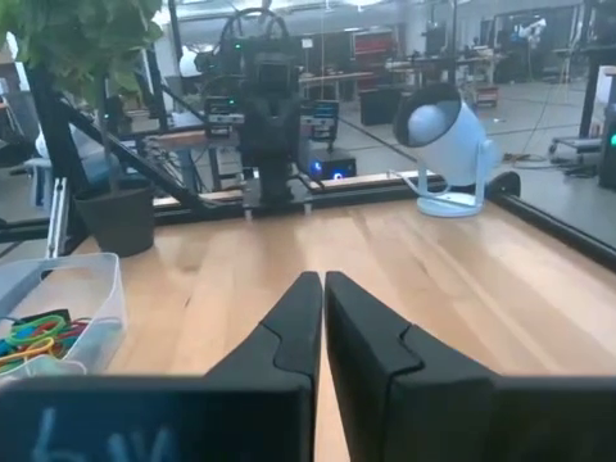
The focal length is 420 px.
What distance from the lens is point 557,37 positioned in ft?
13.492

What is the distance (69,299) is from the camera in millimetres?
513

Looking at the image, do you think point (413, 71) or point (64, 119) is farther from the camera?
point (413, 71)

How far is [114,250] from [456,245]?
1.646 feet

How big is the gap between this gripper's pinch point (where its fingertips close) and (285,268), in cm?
45.2

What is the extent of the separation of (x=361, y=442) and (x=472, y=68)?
4.706m

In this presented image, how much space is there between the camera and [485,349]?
38.0cm

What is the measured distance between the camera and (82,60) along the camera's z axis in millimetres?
559

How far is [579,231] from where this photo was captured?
1.862 feet

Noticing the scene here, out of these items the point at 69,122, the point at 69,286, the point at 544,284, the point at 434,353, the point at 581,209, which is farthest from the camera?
the point at 581,209

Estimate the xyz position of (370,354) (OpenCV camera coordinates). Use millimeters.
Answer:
(11, 22, 74)

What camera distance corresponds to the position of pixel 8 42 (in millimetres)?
568

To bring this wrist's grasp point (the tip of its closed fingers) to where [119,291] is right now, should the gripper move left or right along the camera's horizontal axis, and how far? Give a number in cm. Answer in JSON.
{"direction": "left", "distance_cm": 20.1}

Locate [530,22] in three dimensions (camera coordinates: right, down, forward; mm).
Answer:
(2134, -2006, 4099)

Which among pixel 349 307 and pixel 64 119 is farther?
pixel 64 119

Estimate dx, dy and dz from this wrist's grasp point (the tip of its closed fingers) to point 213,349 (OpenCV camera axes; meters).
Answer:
(-0.097, 0.098, 0.293)

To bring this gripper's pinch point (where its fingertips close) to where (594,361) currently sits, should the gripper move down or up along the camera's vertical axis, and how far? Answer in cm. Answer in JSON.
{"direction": "down", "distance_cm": 9.0}

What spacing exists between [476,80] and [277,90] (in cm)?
423.4

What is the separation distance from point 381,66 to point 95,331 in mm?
4107

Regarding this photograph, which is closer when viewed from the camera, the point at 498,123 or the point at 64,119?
the point at 64,119

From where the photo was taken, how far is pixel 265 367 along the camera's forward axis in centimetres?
6.1

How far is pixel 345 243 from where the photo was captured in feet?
2.072

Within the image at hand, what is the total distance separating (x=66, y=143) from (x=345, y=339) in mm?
750

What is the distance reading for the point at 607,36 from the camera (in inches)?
136.22

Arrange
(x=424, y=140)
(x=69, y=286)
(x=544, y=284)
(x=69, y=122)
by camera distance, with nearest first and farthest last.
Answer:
(x=544, y=284) < (x=69, y=286) < (x=424, y=140) < (x=69, y=122)

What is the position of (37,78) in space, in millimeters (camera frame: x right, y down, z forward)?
(-432, -243, 634)

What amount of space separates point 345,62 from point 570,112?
2139mm
